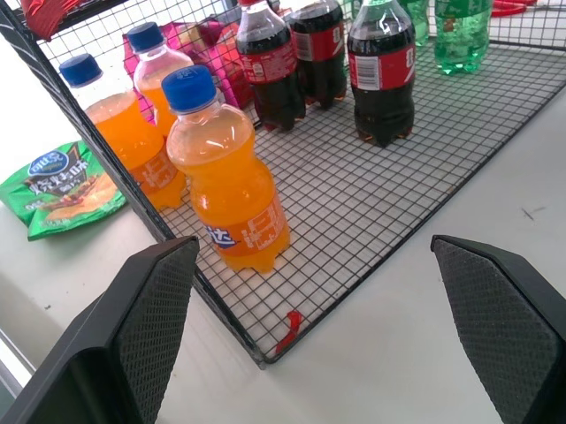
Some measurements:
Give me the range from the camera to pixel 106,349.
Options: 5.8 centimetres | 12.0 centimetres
5.8 centimetres
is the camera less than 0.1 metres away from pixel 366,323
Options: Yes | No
No
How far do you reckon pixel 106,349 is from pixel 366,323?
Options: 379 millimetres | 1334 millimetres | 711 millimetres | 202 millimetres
202 millimetres
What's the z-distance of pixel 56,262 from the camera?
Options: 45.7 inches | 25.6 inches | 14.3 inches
14.3 inches
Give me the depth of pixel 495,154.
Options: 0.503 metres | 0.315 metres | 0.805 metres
0.315 metres
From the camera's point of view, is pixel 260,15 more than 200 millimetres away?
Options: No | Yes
Yes
